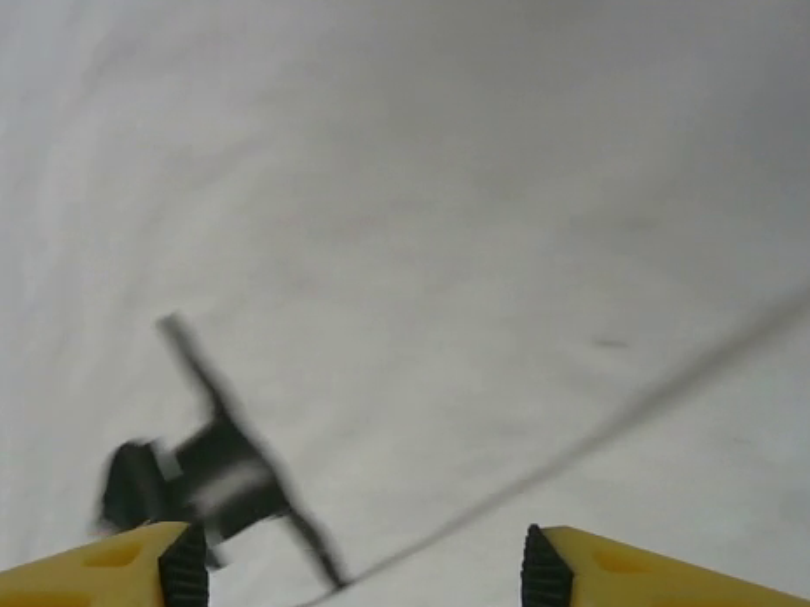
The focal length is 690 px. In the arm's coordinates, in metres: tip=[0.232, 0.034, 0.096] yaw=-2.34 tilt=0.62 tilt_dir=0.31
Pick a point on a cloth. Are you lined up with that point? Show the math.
Cloth: at (412, 156)
Spot straight below the gripper: (560, 392)
Gap right in the image ≈ -0.042 m
Gap up in the image ≈ 0.057 m
Image right, in the arm's axes = (cos(yaw), sin(yaw)) = (cos(-2.34), sin(-2.34)) = (-0.696, -0.718)
Image up, in the arm's axes = (-sin(yaw), cos(yaw)) = (0.718, -0.696)
Move = gap right * image right + gap up * image up = -0.042 * (-0.696, -0.718) + 0.057 * (0.718, -0.696) = (0.070, -0.010) m
New position = tip + move = (0.232, 0.034) + (0.070, -0.010) = (0.302, 0.024) m
Length of the move = sqrt(0.070^2 + (-0.010)^2) = 0.071 m
Lined up (within 0.02 m)? 0.071 >= 0.02, so no
